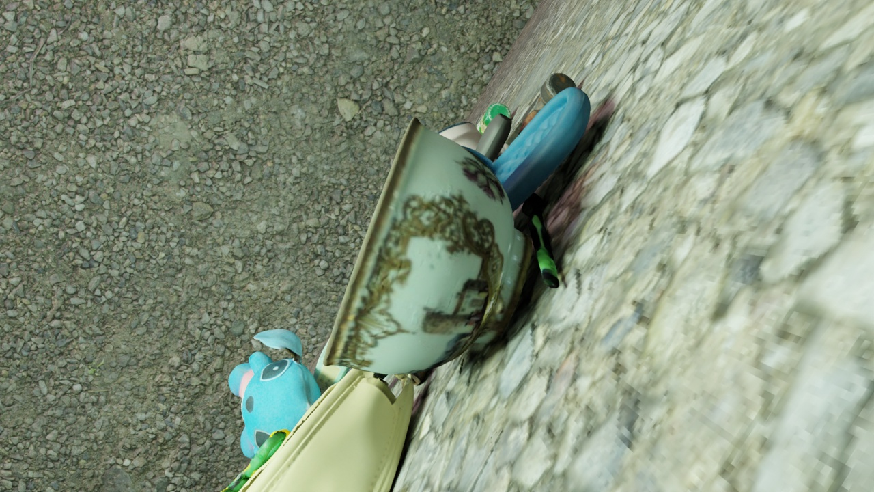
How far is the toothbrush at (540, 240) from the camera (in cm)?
41.1
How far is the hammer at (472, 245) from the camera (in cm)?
58.8
